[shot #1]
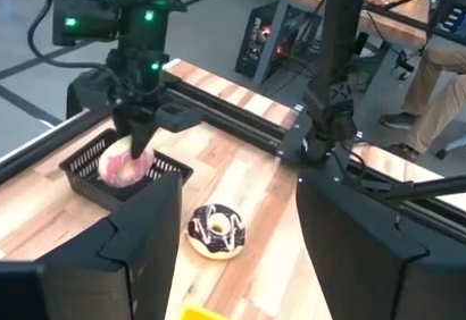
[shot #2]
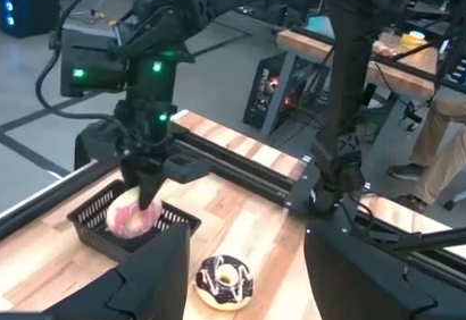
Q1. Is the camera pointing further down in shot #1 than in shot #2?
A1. yes

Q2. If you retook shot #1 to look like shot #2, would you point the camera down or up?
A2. up

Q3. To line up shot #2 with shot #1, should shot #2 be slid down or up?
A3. up

